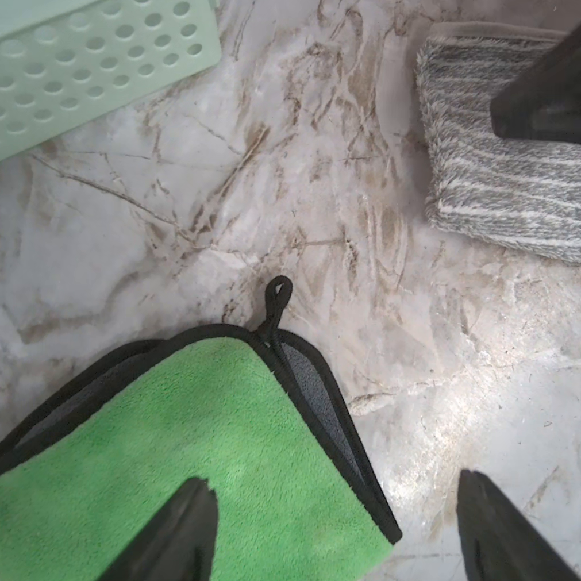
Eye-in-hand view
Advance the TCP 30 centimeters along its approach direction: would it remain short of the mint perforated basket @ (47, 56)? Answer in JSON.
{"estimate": false}

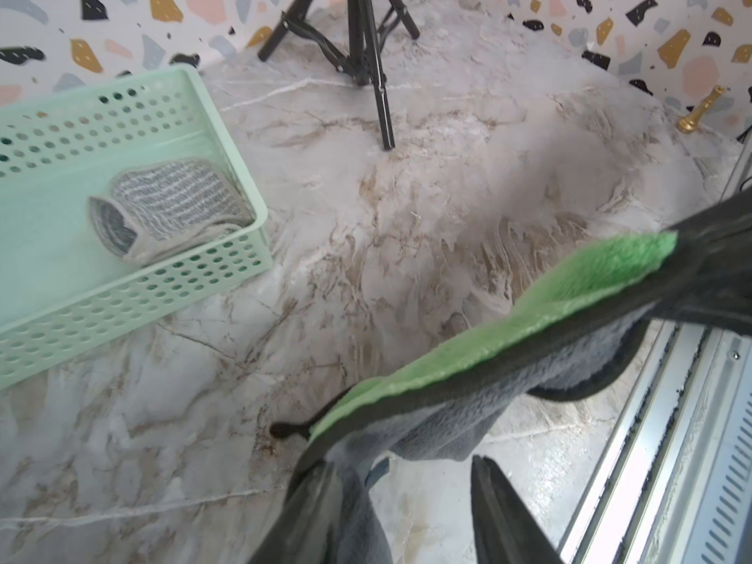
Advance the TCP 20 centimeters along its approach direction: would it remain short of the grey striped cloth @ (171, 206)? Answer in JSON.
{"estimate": true}

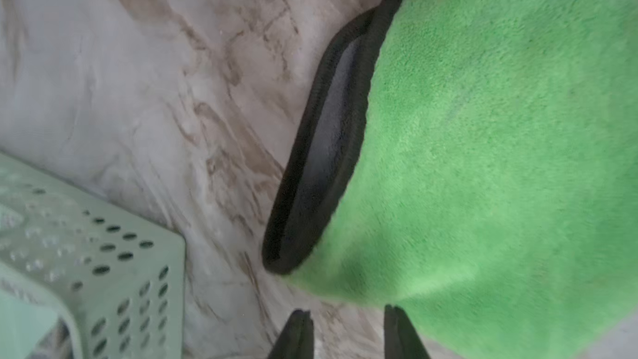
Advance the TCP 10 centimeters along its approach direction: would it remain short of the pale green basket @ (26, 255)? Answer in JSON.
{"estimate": false}

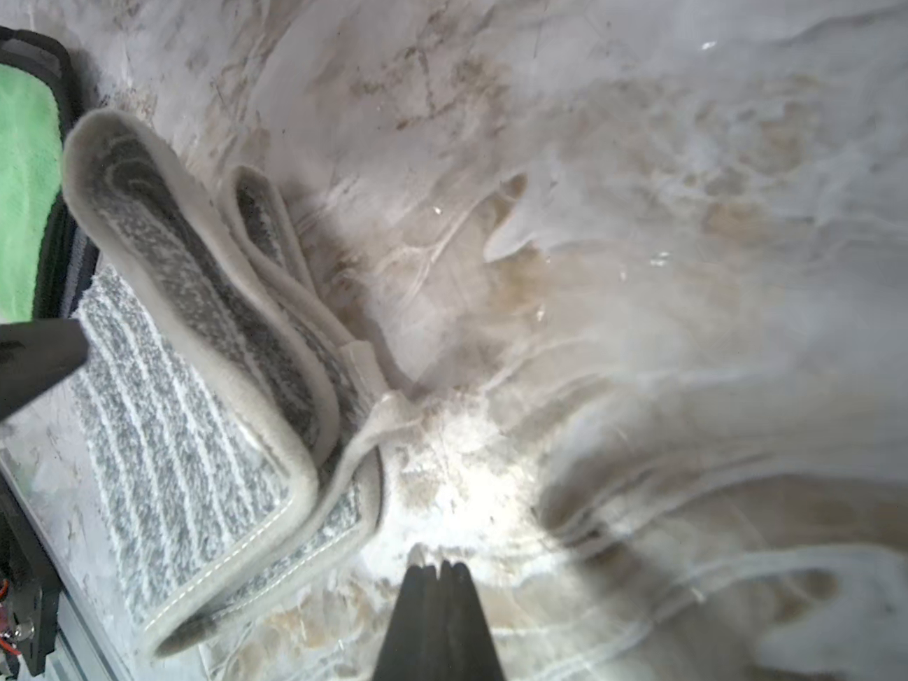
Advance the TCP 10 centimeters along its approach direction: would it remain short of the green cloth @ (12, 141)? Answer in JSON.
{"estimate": true}

